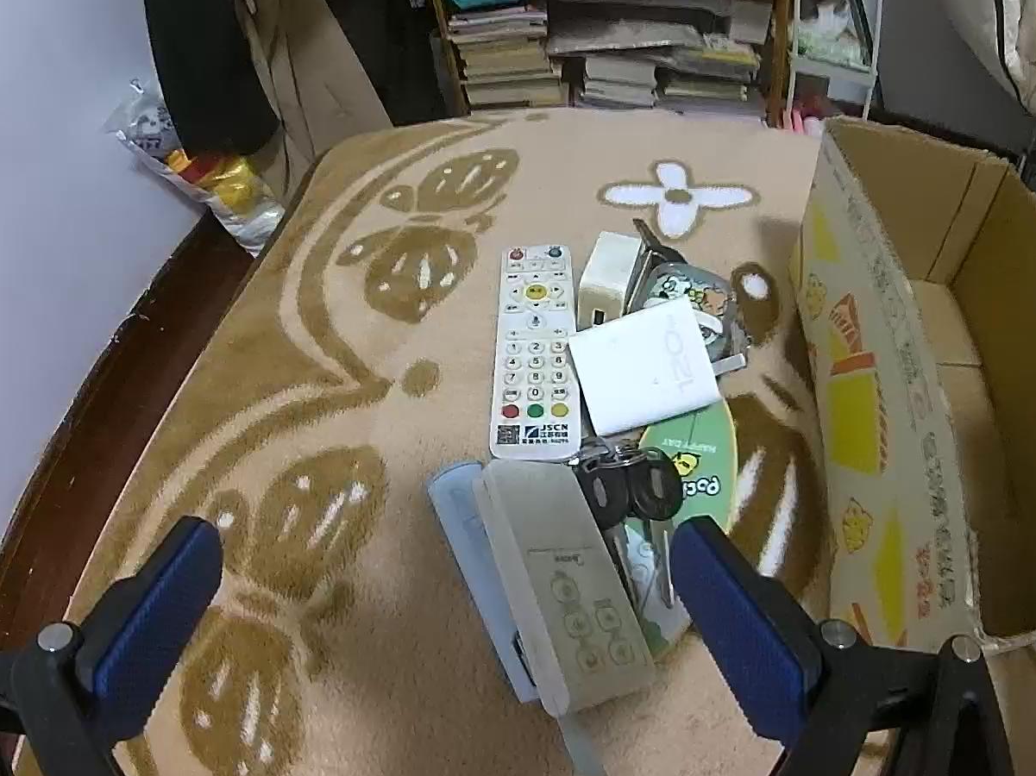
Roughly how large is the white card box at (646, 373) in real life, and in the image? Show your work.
True size: about 5.1 cm
Opposite edges: (627, 315), (662, 421)
Size in the image = sqrt((662 - 627)^2 + (421 - 315)^2) = 112 px
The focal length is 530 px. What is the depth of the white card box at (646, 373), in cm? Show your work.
Depth = focal length * true size / size in the image = 530 * 5.1 / 112 = 24.1 cm
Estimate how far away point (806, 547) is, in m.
0.197
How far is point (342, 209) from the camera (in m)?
0.451
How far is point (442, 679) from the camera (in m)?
0.201
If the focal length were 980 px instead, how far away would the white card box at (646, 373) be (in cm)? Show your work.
Depth = focal length * true size / size in the image = 980 * 5.1 / 112 = 44.6 cm
